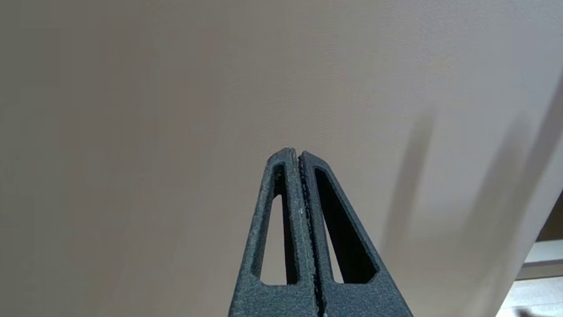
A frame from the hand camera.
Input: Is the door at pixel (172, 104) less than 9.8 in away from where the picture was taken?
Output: no
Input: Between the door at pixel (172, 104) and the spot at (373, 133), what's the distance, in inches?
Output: 9.1 in
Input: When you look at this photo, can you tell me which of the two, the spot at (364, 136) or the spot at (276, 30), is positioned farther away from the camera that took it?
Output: the spot at (364, 136)
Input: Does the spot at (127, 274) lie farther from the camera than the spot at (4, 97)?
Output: yes
